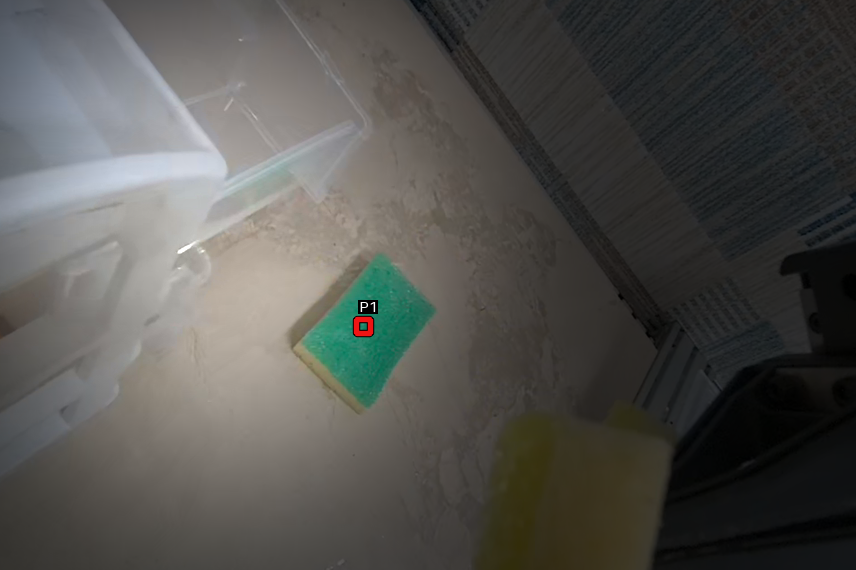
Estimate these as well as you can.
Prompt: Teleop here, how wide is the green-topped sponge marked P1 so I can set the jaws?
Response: 66 millimeters

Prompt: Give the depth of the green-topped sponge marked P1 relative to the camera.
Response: 477 millimeters

